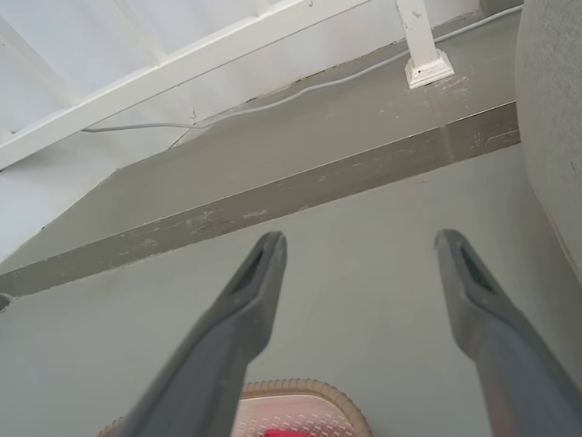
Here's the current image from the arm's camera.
<question>Please report the distance between the lens and the surface at (164, 259).</question>
<answer>around 742 mm</answer>
<question>Please tell me whether the surface at (311, 358) or the surface at (182, 82) is farther from the camera.</question>
<answer>the surface at (182, 82)</answer>
<question>Can you see whether the surface at (159, 62) or the surface at (538, 143) is farther from the camera?</question>
<answer>the surface at (159, 62)</answer>
<question>Judge whether the surface at (398, 337) lies more than 200 mm away from the camera.</question>
<answer>yep</answer>
<question>Find the depth of the surface at (189, 235).</question>
<answer>around 715 mm</answer>
